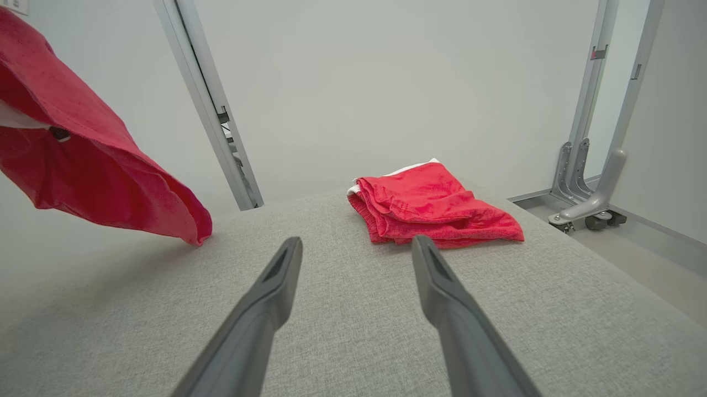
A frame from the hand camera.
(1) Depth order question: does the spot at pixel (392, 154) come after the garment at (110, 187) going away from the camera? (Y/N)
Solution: Y
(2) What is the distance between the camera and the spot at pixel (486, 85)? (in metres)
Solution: 0.736
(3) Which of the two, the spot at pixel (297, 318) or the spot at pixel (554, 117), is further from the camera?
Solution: spot at pixel (554, 117)
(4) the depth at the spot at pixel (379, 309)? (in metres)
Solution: 0.223
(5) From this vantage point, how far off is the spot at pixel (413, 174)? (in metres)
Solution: 0.375
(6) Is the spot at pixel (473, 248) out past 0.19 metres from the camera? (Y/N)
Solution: Y
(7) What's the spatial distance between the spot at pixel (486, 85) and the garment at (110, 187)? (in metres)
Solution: 0.823
